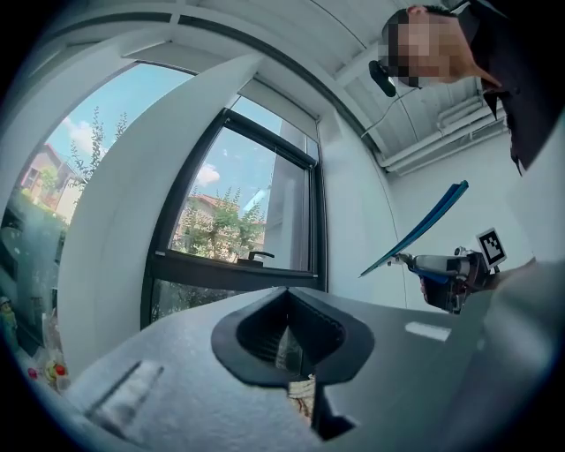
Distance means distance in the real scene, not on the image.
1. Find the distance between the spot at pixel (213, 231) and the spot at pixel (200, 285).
241 mm
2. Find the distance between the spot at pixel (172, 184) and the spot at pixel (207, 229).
237 mm
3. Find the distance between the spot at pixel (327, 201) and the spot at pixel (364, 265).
446 mm
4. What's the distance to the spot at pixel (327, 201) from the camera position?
821 mm
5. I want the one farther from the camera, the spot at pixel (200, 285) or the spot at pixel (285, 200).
The spot at pixel (285, 200)
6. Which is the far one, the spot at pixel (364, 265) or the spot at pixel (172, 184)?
The spot at pixel (364, 265)
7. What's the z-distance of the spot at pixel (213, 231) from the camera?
550 mm
